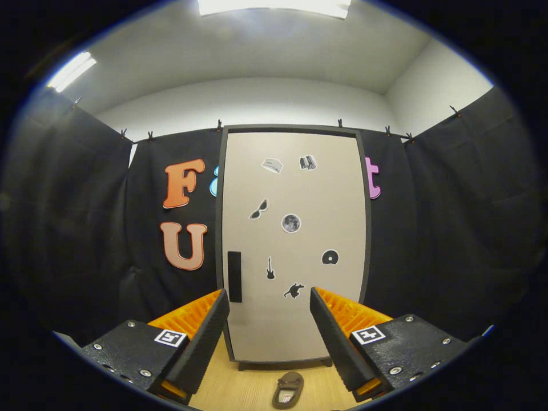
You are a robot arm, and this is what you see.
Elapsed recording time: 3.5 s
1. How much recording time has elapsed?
The elapsed recording time is 3.5 seconds.
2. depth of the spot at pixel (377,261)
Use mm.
902 millimeters, roughly.
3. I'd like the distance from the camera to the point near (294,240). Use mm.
Roughly 405 millimeters.
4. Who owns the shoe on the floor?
Can't tell from the photo.
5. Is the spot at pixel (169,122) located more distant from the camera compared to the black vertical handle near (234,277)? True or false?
True
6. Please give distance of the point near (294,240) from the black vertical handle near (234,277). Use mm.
Somewhere around 160 millimeters.
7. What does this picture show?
A wide-angle view past two gripper fingers shows a pale door-like panel with a dark frame and black-and-white stickers, in front of black curtains with colourful letters, with a brown shoe on the floor.
